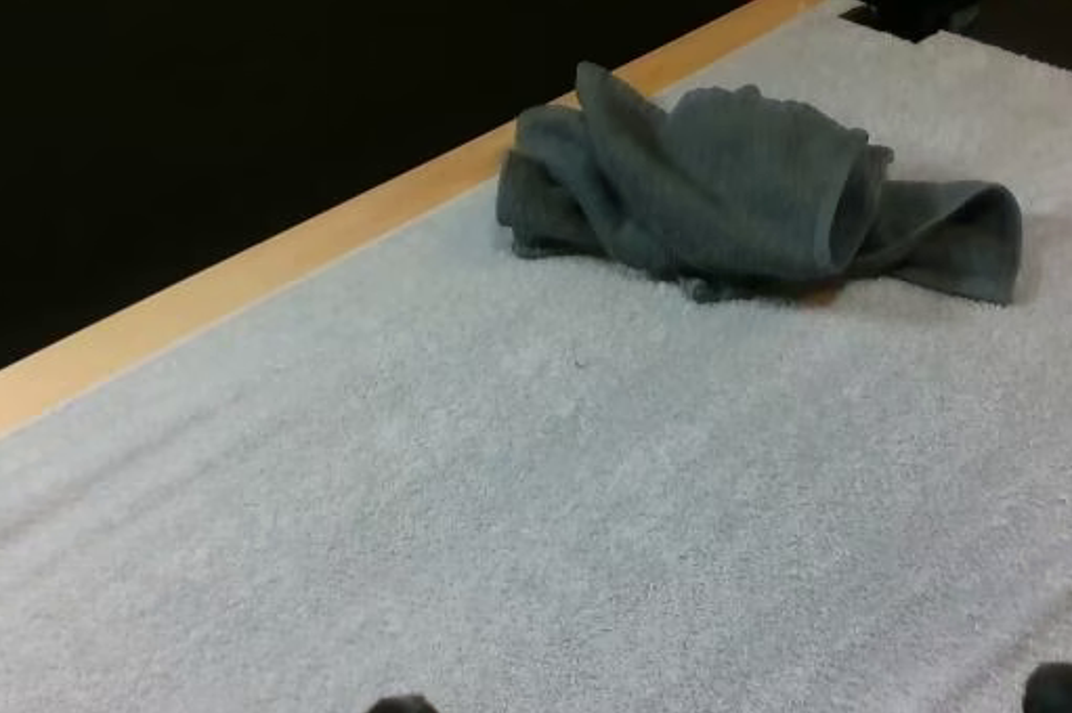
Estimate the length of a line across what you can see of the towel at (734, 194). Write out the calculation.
Real span ≈ 26.4 cm
Opposite edges: (506, 162), (1020, 234)
Apparent span = √((1020 - 506)² + (234 - 162)²) = 519 px
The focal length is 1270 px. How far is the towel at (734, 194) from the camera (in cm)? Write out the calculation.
Distance = focal length · real span / apparent span = 1270 · 26.4 / 519 = 64.6 cm
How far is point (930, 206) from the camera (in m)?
0.639
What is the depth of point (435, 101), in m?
0.917
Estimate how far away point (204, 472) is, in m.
0.572
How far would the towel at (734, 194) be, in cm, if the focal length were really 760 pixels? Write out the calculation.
Distance = focal length · real span / apparent span = 760 · 26.4 / 519 = 38.7 cm
